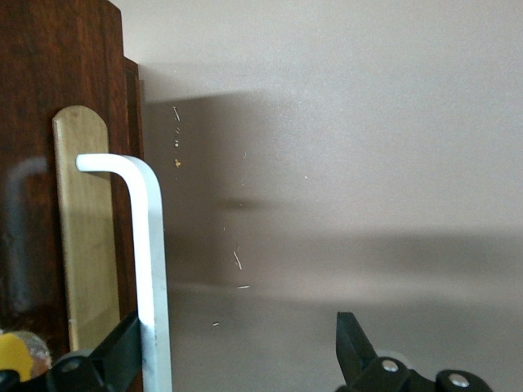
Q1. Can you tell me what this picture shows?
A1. A bent white bar in front of a light wooden strip and a dark brown wooden surface stands beside a plain greyish wall-like surface, with black gripper fingers at the bottom.

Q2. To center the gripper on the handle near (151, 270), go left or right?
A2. Left.

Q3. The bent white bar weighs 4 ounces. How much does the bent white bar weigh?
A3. 4 ounces

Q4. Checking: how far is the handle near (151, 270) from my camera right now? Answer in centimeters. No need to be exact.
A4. Approximately 13 cm.

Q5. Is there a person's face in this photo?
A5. No, there is no face in the photo.

